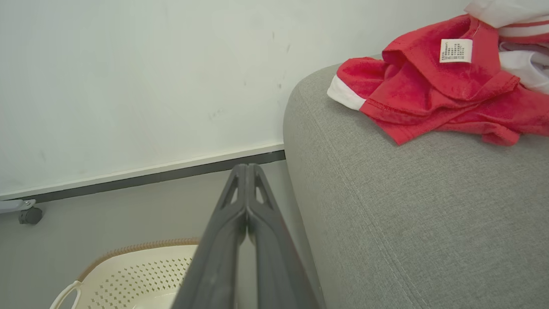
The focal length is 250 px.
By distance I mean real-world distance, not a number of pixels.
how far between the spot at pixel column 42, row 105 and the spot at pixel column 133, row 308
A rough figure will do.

The estimated distance from the spot at pixel column 133, row 308 to the spot at pixel column 42, row 105 is 590 mm.

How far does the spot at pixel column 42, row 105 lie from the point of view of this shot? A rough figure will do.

The spot at pixel column 42, row 105 lies at roughly 623 mm from the camera.

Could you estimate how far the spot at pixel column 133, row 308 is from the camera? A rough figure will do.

The image puts the spot at pixel column 133, row 308 at a depth of 495 mm.

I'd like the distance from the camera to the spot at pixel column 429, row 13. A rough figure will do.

Looking through the camera, the spot at pixel column 429, row 13 is about 596 mm away.

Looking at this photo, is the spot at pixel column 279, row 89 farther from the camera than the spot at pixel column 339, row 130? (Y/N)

Y

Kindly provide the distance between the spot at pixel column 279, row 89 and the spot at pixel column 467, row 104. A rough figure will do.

The spot at pixel column 467, row 104 lies at a distance from the spot at pixel column 279, row 89 of about 467 mm.

